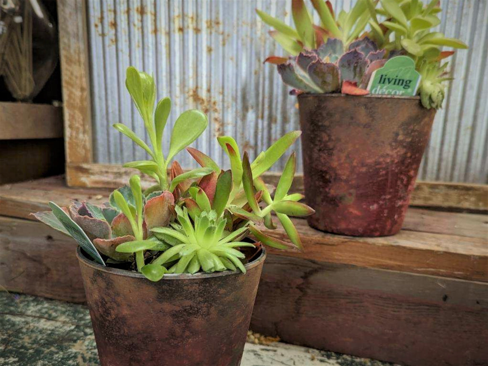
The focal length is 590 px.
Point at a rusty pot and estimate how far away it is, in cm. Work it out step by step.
Location: (362, 160)
Opposite edges: (348, 234), (372, 95)
Span in pixels = sqrt((372 - 348)**2 + (234 - 95)**2) = 141 px
True span ~ 13.5 cm
Depth = focal length * true span / span in pixels = 590 * 13.5 / 141 = 56.5 cm
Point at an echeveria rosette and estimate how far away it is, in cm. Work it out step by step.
Location: (112, 221)
Opposite edges: (37, 219), (171, 214)
Span in pixels = sqrt((171 - 37)**2 + (219 - 214)**2) = 134 px
True span ~ 9.5 cm
Depth = focal length * true span / span in pixels = 590 * 9.5 / 134 = 41.8 cm
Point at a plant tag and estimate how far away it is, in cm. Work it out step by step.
Location: (395, 78)
Opposite edges: (367, 86), (417, 72)
Span in pixels = sqrt((417 - 367)**2 + (86 - 72)**2) = 52 px
True span ~ 4.7 cm
Depth = focal length * true span / span in pixels = 590 * 4.7 / 52 = 53.3 cm
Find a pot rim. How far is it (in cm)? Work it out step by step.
Location: (168, 274)
Opposite edges: (79, 260), (259, 264)
Span in pixels = sqrt((259 - 79)**2 + (264 - 260)**2) = 180 px
True span ~ 12.4 cm
Depth = focal length * true span / span in pixels = 590 * 12.4 / 180 = 40.6 cm
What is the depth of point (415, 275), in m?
0.555
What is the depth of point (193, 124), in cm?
43.8
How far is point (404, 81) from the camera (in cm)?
53.7
